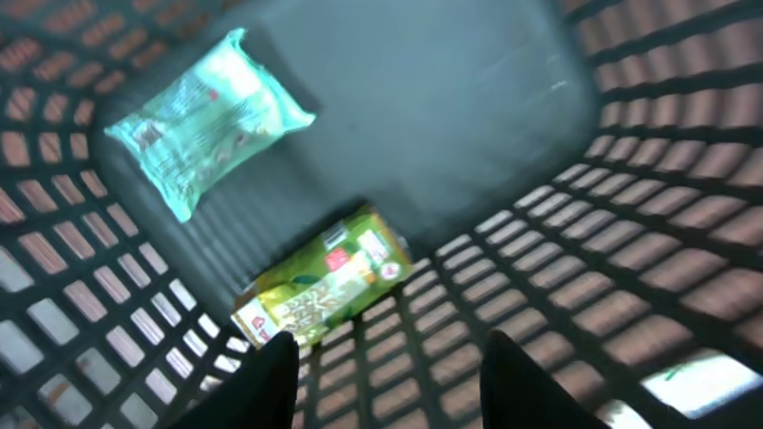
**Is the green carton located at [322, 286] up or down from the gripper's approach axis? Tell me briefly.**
It's down in the gripper's frame.

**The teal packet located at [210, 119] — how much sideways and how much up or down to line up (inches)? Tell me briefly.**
About 4.7 inches left and 0.6 inches up.

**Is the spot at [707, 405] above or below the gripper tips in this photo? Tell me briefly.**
The spot at [707, 405] appears below the gripper tips in the photo.

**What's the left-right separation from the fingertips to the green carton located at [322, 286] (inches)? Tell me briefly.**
Roughly 1.7 inches left for the green carton located at [322, 286].

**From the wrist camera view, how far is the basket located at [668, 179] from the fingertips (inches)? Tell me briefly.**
8.4 inches, roughly.

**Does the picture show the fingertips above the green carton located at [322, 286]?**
No.

